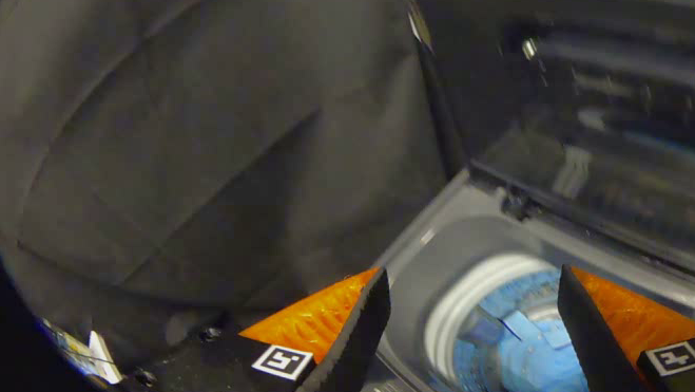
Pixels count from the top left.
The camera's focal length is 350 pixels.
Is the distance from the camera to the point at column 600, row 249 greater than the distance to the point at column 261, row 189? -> No.
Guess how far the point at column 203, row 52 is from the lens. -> The camera is 54 centimeters from the point at column 203, row 52.
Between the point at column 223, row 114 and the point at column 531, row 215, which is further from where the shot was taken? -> The point at column 223, row 114 is the more distant one.
